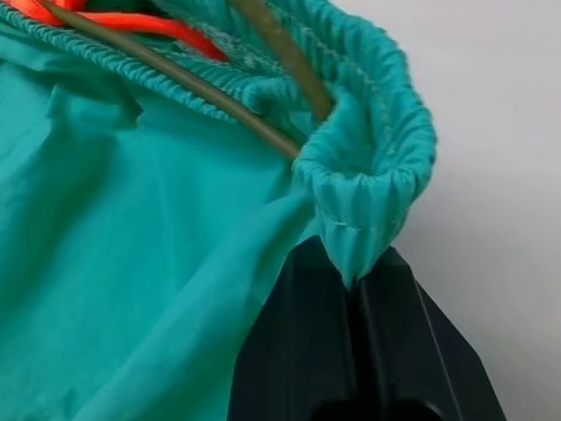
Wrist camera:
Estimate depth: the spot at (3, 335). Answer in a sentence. It's roughly 0.129 metres from the lens.
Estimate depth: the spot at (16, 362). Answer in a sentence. It's roughly 0.127 metres from the lens.
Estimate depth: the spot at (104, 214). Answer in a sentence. It's roughly 0.145 metres from the lens.
